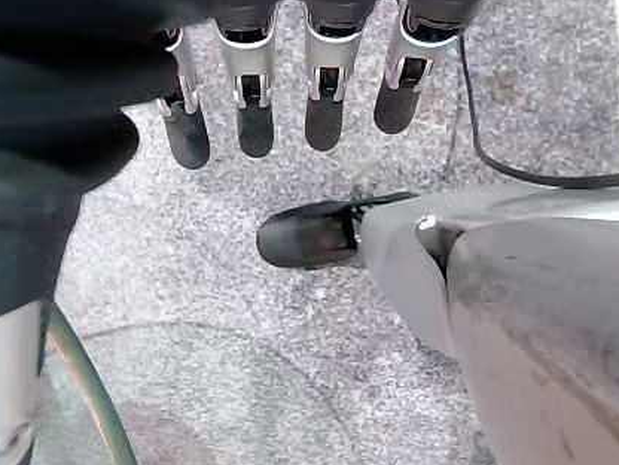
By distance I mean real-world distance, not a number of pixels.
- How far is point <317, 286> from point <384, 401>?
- 16 centimeters
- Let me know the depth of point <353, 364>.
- 55 centimeters
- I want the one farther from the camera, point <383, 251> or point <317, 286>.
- point <317, 286>
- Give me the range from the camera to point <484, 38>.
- 55 centimeters
